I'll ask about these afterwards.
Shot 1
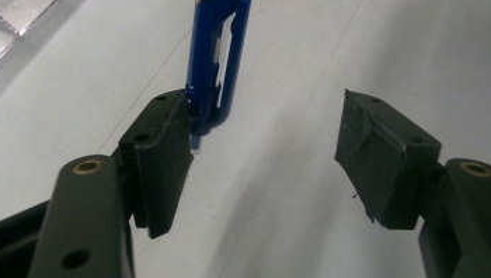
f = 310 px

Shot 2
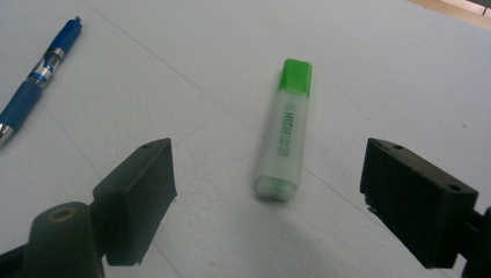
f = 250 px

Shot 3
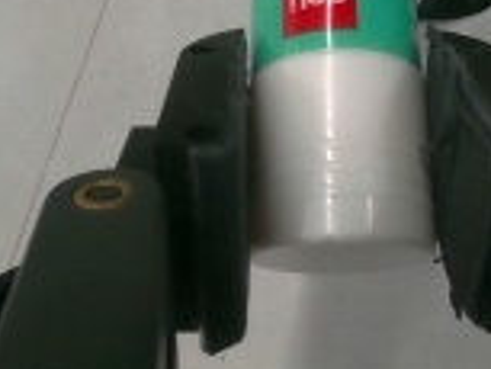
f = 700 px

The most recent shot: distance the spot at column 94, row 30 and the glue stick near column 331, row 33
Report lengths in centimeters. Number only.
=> 10.0
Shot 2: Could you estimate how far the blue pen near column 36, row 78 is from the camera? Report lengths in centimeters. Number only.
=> 18.2
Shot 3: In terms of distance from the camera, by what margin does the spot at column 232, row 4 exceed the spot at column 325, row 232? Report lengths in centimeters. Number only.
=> 8.8
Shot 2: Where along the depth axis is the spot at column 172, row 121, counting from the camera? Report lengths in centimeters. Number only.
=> 17.9
